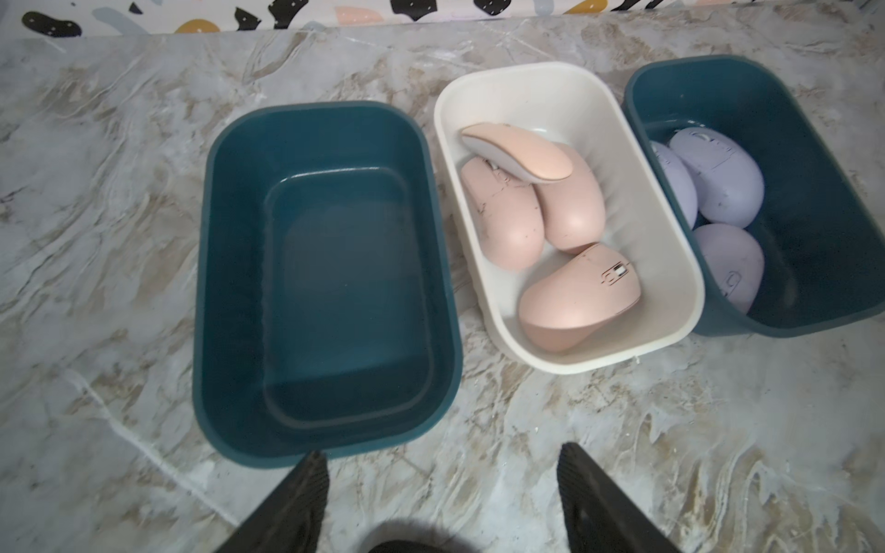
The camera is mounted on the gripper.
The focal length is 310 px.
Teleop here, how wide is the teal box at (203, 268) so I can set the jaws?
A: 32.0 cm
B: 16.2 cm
B: 16.2 cm
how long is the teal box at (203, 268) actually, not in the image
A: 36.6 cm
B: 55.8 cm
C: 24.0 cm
C: 24.0 cm
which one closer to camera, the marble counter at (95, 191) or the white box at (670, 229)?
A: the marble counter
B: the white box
B: the white box
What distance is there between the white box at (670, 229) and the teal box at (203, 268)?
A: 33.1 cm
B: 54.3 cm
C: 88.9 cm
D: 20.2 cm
A: 33.1 cm
